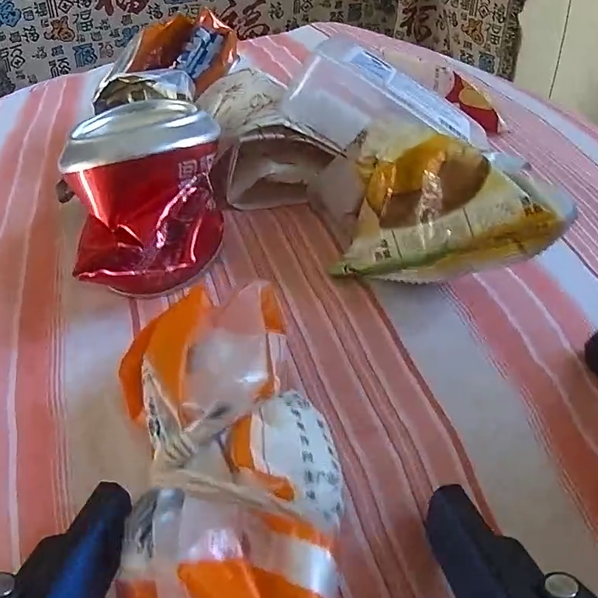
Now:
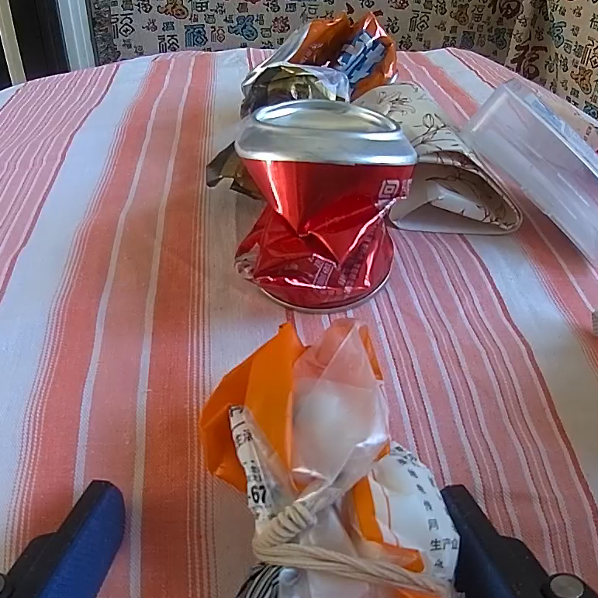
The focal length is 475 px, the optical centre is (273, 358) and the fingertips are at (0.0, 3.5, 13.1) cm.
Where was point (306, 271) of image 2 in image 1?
[129, 260]
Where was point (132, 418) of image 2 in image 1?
[5, 420]
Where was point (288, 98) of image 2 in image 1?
[114, 108]
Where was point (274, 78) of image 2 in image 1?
[113, 90]
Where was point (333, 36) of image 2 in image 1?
[171, 37]
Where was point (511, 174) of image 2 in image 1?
[341, 132]
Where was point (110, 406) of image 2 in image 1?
out of view
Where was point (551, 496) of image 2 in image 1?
[399, 426]
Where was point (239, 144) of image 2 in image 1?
[60, 162]
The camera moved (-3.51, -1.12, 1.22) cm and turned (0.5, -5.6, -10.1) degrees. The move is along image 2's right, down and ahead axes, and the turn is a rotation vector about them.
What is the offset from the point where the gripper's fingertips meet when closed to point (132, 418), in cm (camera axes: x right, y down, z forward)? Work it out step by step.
In image 1: (5, 420)
Lens distortion: too large to triangulate
Depth ≈ 13.3 cm
Right of the camera ≈ -4.1 cm
Down from the camera ≈ 1.7 cm
Offset = (right, down, depth) − fingertips = (-4.1, 1.7, 13.3) − (0.0, 3.5, 13.1) = (-4.1, -1.8, 0.2) cm
Between the fingers? maybe
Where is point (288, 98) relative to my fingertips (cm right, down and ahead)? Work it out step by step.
In image 1: (114, 108)
Lens distortion: too large to triangulate
Depth ≈ 18.8 cm
Right of the camera ≈ 0.7 cm
Down from the camera ≈ -11.5 cm
Offset = (right, down, depth) − fingertips = (0.7, -11.5, 18.8) − (0.0, 3.5, 13.1) = (0.7, -15.0, 5.7) cm
Between the fingers? no
